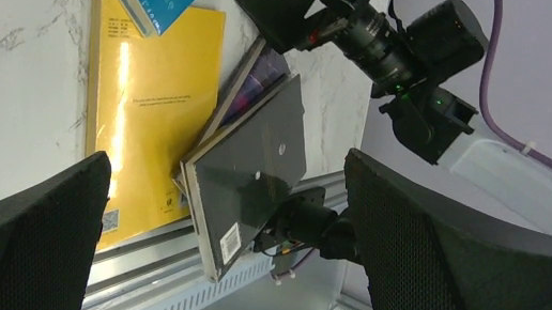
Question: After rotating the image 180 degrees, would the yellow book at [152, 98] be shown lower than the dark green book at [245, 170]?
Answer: Yes

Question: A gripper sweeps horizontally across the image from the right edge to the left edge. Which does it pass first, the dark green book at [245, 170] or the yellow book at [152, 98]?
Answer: The dark green book

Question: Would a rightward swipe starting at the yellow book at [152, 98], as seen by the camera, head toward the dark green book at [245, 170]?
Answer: Yes

